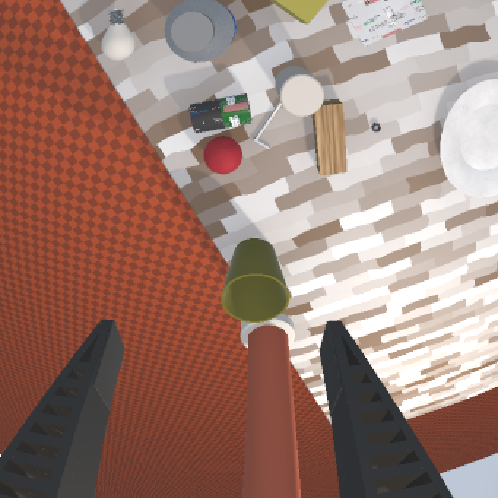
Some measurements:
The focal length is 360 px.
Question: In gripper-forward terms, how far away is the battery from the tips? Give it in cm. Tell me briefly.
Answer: Around 28 cm forward.

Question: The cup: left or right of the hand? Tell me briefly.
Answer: Should be right.

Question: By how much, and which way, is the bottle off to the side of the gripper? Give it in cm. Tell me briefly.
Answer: Probably 2 cm to the left.

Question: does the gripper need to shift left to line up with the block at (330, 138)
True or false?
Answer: False

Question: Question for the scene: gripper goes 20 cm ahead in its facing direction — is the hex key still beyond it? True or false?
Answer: True

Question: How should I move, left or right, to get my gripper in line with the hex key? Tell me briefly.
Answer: The answer is right.

